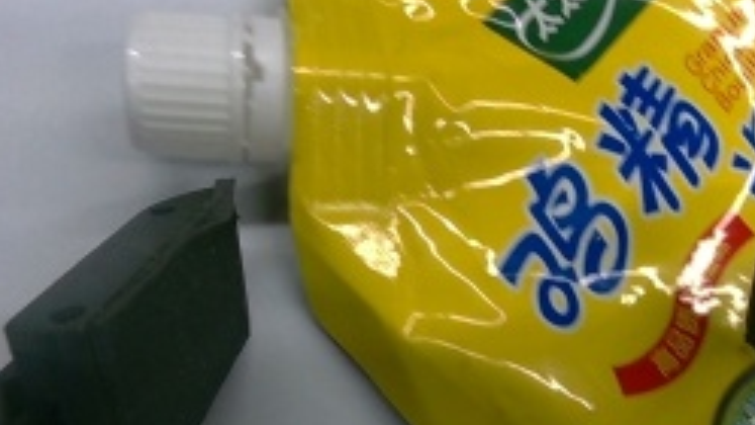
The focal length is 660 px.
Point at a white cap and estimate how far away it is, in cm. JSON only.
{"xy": [204, 59], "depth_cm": 9.3}
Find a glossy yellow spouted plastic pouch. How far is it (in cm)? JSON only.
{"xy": [589, 65], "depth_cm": 11.1}
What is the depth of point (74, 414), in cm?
6.1
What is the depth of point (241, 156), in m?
0.097
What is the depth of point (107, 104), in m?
0.101
